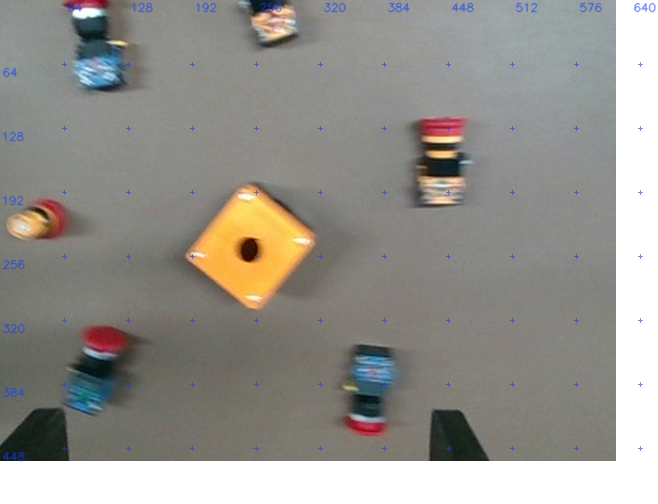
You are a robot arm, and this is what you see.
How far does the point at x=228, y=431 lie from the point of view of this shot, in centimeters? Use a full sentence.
Measured from the camera, the point at x=228, y=431 is 60.6 cm away.
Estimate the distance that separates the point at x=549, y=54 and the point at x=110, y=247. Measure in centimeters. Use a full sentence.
The distance of the point at x=549, y=54 from the point at x=110, y=247 is about 43.0 cm.
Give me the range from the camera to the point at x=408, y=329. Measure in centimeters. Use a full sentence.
In camera coordinates, the point at x=408, y=329 has a depth of 57.8 cm.
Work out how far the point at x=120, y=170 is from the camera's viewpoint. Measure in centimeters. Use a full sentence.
Judging by eye, the point at x=120, y=170 is 56.3 cm from the camera.
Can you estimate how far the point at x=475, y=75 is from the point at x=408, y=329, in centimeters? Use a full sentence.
The 3D distance between the point at x=408, y=329 and the point at x=475, y=75 comes to 23.7 cm.
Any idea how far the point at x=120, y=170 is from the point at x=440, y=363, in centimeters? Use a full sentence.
In the real scene, the point at x=120, y=170 and the point at x=440, y=363 are separated by 34.7 cm, point to point.
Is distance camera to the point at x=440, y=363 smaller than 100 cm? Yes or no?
yes
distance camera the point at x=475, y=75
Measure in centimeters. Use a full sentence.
The point at x=475, y=75 lies at roughly 53.3 cm from the camera.
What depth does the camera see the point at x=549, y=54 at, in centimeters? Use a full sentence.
Seen from the camera, the point at x=549, y=54 lies at a depth of 52.7 cm.
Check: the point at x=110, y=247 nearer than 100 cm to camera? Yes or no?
yes
